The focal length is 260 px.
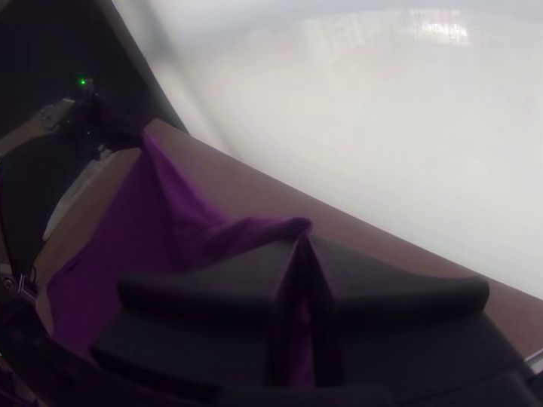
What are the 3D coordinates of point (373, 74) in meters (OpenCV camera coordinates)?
(0.117, -0.151, 0.259)

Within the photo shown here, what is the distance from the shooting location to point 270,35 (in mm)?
331

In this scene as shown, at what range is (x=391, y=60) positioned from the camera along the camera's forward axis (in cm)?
22.7

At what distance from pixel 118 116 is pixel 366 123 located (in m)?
0.435

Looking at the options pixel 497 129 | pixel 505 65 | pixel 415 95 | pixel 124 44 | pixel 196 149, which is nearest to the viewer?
pixel 505 65

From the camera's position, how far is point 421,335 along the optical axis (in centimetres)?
3.4

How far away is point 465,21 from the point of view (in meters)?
0.132

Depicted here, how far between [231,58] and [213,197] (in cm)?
29.7

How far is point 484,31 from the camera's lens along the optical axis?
12.4cm

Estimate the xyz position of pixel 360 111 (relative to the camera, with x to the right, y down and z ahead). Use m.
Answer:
(0.119, -0.123, 0.317)

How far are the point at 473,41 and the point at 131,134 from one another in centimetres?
51.8

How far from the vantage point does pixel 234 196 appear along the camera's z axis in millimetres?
318

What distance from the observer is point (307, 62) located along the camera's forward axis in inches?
12.62

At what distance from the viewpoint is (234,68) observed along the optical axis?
1.523 feet

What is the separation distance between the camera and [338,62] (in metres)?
0.283

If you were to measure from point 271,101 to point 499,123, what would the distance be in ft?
1.262

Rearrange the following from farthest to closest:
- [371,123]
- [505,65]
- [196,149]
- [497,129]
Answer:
[196,149] → [371,123] → [497,129] → [505,65]

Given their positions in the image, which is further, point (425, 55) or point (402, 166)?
point (402, 166)

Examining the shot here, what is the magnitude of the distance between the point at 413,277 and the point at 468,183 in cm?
30.3

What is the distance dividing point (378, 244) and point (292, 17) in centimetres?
29.9

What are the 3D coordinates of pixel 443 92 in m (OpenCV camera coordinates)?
(0.174, -0.111, 0.204)

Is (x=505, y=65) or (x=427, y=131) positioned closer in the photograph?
(x=505, y=65)

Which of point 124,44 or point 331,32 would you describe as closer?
point 331,32
